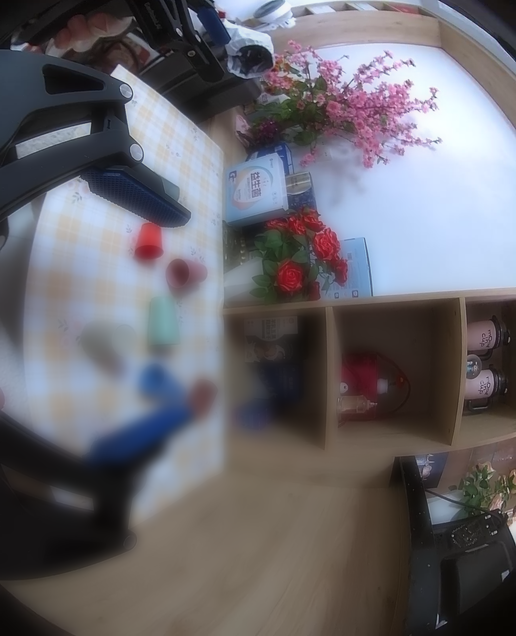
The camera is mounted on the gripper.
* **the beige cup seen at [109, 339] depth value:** 332 mm
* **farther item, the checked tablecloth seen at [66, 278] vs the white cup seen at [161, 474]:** The white cup
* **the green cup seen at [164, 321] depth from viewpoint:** 495 mm
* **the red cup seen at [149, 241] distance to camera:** 463 mm
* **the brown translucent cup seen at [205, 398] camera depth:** 598 mm
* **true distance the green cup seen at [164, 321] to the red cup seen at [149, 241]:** 170 mm
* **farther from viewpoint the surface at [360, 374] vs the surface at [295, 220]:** The surface at [360, 374]
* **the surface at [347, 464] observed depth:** 560 mm
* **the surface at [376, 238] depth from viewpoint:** 911 mm
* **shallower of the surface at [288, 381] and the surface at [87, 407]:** The surface at [87, 407]
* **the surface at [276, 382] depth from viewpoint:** 971 mm
